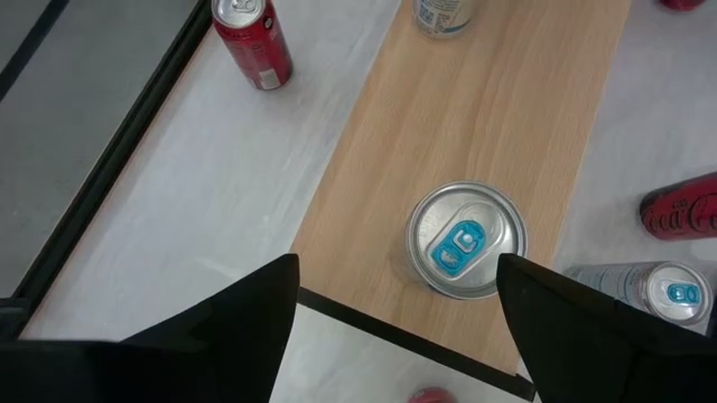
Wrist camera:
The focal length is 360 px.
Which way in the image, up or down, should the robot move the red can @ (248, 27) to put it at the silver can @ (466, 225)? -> Down.
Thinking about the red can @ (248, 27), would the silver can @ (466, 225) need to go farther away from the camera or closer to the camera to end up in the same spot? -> Farther.
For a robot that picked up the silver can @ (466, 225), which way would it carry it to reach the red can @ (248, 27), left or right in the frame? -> Left.
